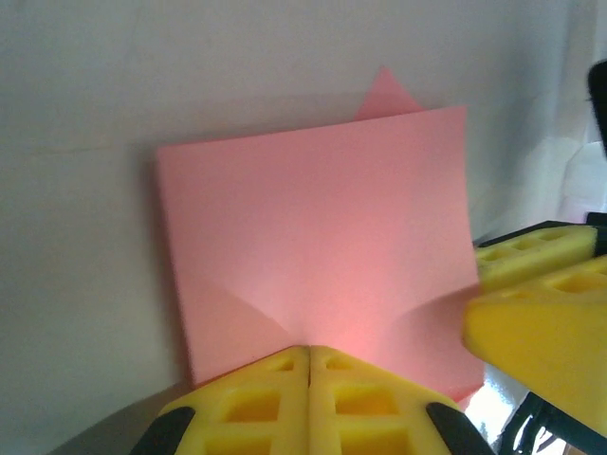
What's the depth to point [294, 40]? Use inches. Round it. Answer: 3 inches
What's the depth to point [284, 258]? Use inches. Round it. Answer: 3 inches
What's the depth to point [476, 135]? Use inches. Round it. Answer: 6 inches
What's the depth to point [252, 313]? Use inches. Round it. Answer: 3 inches
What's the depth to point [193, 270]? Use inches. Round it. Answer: 3 inches
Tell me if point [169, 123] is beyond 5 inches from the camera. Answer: No
